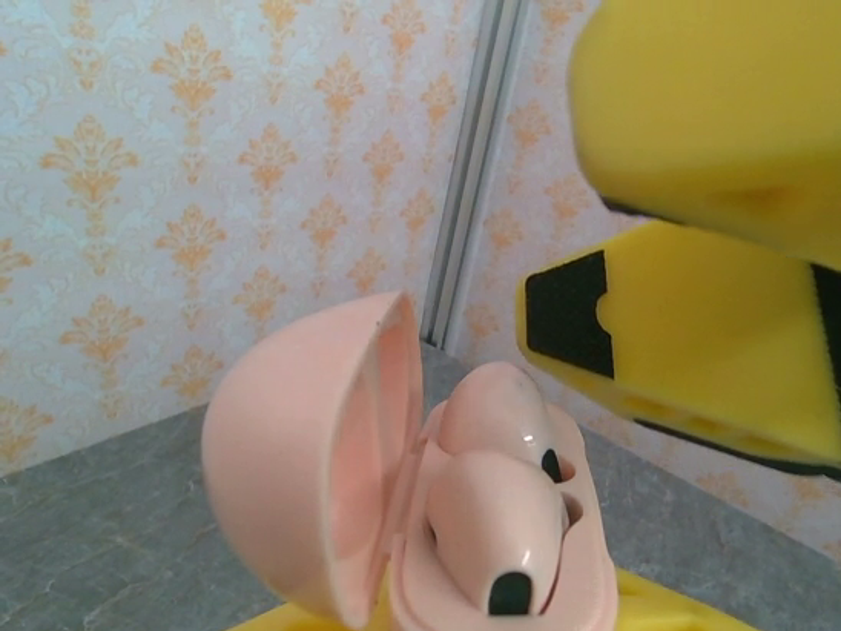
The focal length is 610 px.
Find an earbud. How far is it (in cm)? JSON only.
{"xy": [496, 510], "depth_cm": 5.0}
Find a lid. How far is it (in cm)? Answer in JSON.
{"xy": [312, 421], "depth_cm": 4.9}
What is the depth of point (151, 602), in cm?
37.3
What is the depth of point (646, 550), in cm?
52.2
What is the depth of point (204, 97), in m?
0.438
